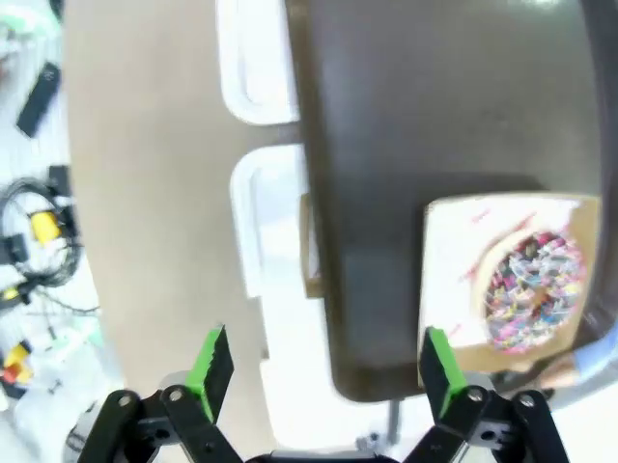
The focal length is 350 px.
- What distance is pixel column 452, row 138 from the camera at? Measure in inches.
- The depth of pixel column 452, row 138 is 8.8 in.
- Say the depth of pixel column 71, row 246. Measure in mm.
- The depth of pixel column 71, row 246 is 559 mm.
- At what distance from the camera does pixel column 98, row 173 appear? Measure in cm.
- The range from the camera to pixel column 98, row 173 is 40.2 cm.
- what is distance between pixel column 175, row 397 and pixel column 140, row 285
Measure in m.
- The segment joining pixel column 175, row 397 and pixel column 140, row 285 has a length of 0.405 m.
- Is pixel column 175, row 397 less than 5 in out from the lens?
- Yes
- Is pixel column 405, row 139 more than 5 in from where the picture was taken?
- Yes
